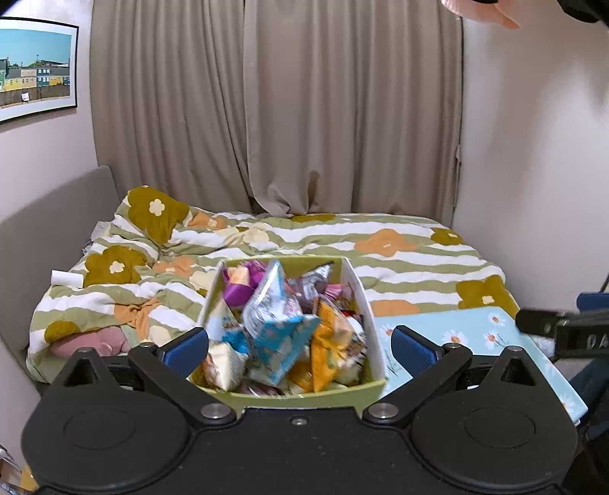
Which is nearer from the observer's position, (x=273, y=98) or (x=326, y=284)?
(x=326, y=284)

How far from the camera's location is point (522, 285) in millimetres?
1000

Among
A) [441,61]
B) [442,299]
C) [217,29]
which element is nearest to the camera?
[442,299]

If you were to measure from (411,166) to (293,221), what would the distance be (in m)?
0.775

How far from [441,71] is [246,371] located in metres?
1.734

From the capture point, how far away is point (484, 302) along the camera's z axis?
2.868 feet

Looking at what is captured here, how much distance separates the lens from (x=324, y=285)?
0.473 meters

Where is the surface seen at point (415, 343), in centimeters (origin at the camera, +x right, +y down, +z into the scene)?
(5.0, 3.4, 11.1)

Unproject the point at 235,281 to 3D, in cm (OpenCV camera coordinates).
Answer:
(-9.9, 2.7, 42.8)

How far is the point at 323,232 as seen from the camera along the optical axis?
1.318m

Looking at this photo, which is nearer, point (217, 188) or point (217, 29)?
point (217, 29)

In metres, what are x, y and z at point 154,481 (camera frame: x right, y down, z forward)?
(-0.027, 0.040, 0.035)

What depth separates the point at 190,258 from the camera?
1151 millimetres

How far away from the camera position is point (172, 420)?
0.053 m

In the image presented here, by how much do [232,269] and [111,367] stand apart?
40.9cm

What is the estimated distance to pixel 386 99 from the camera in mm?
1312

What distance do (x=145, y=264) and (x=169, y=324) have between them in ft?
1.325

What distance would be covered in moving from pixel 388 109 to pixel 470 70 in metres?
0.592

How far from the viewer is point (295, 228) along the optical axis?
1.369 metres

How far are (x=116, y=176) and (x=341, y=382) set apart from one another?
1715 mm

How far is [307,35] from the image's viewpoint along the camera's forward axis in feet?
3.573

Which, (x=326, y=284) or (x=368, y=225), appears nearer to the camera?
(x=326, y=284)

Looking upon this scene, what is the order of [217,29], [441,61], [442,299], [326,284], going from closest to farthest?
[326,284]
[442,299]
[217,29]
[441,61]
